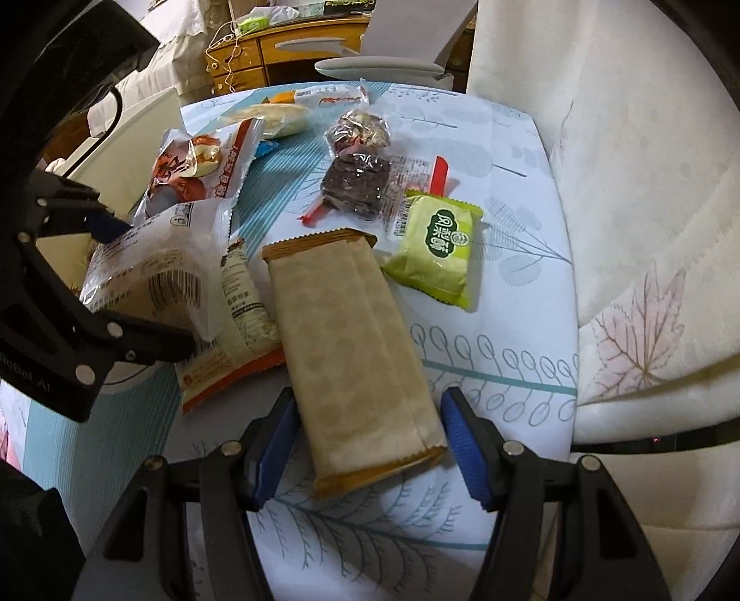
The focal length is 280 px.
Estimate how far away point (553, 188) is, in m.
0.190
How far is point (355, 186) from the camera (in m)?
0.161
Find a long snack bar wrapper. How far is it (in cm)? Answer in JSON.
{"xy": [366, 405], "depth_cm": 10.5}
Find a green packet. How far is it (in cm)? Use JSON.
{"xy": [430, 261], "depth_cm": 13.5}
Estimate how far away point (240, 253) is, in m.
0.148
